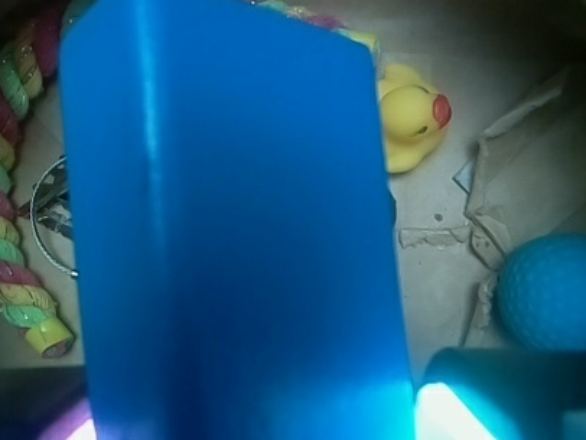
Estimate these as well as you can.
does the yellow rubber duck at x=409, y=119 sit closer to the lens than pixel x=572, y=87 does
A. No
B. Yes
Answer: B
